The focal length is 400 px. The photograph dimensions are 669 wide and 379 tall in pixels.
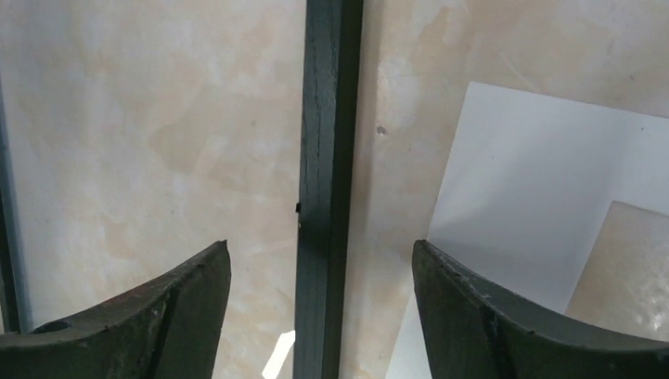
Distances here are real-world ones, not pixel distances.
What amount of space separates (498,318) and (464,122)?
0.075 m

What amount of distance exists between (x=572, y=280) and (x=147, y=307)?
0.402 feet

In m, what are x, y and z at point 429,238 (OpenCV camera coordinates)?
(0.035, 0.018, 0.149)

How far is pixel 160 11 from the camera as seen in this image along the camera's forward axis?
8.02 inches

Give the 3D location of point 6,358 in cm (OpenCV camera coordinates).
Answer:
(-3.8, 1.9, 4.5)

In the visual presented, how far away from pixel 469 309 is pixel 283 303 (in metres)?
0.119

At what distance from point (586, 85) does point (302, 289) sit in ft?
0.431

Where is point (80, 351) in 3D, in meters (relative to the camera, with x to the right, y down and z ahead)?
(-0.038, 0.024, 0.058)

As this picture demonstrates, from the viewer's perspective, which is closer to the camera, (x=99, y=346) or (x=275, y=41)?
(x=99, y=346)

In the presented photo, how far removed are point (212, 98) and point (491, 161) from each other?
0.132 meters

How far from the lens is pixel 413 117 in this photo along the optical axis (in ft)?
0.475

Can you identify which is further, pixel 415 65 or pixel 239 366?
pixel 239 366

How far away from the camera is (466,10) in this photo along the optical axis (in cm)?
13.0

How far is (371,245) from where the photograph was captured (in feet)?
0.532

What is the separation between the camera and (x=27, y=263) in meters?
0.341

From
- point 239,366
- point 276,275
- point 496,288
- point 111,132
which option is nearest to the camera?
point 496,288

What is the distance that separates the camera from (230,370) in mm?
222

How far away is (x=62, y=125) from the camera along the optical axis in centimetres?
27.2

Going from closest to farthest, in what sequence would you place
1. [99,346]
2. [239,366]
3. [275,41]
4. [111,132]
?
[99,346]
[275,41]
[239,366]
[111,132]

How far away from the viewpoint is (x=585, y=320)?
12.6 cm

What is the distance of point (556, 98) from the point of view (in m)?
0.121

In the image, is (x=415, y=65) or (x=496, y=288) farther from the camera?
(x=415, y=65)

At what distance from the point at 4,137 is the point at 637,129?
0.416 metres
